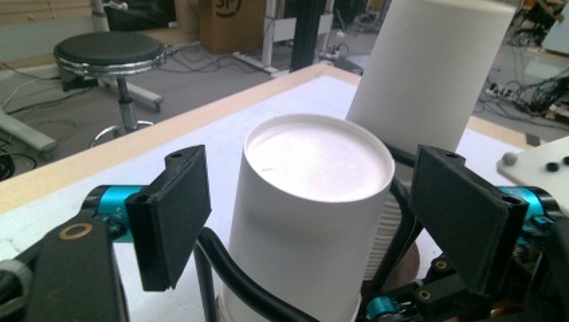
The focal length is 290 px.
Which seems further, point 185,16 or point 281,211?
point 185,16

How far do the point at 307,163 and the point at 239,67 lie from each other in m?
2.342

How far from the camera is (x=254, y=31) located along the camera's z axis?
8.356ft

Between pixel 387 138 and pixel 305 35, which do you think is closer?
pixel 387 138

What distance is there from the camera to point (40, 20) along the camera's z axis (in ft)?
4.416

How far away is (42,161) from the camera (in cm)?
120.7

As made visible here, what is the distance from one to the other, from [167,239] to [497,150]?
50.5 centimetres

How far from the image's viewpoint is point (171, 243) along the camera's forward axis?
72mm

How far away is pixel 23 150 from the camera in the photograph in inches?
48.86

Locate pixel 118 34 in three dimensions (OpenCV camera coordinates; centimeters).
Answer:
(-58.9, -45.0, 102.7)

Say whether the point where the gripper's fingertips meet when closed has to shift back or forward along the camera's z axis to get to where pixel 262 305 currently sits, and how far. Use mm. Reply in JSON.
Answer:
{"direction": "back", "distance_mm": 42}

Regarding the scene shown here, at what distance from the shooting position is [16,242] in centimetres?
22.7

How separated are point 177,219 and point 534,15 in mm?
6264

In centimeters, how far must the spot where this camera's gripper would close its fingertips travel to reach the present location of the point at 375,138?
3.5

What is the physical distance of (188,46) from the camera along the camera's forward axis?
8.394ft

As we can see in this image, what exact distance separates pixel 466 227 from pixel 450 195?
0.010m

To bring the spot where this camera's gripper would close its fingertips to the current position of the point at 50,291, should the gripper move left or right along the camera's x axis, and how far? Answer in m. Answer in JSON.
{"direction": "left", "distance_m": 0.047}

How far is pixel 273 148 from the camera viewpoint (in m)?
0.120

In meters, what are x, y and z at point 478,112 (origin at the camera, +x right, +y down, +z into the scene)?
(1.474, -0.372, 2.200)

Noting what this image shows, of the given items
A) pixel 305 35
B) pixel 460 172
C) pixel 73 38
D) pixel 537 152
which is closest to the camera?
pixel 460 172

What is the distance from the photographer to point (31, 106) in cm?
152.6

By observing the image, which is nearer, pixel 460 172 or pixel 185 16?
pixel 460 172

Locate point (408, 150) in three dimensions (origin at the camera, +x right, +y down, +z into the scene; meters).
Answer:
(0.065, -0.005, 0.153)

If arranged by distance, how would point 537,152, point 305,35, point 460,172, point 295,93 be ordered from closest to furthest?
point 460,172 < point 537,152 < point 295,93 < point 305,35

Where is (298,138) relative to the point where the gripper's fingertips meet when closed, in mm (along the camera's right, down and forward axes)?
(-4, -12, 16)

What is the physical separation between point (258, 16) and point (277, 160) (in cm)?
268.9

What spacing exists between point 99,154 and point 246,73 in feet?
6.640
